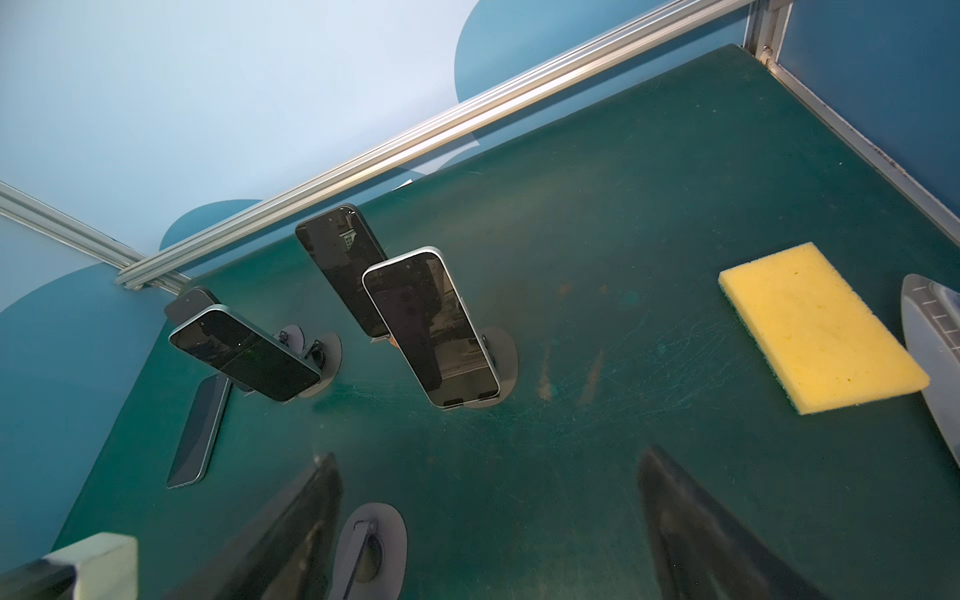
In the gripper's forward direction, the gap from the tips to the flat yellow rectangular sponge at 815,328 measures 14.4cm.
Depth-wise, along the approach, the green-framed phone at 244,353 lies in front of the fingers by 23.7cm.
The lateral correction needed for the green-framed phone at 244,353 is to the left.
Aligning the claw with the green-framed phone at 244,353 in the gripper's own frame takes 26.0cm left and 15.2cm down.
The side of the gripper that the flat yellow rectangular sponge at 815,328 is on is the right.
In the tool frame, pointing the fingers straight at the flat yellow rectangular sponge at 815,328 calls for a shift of 25.1cm right and 6.0cm down.
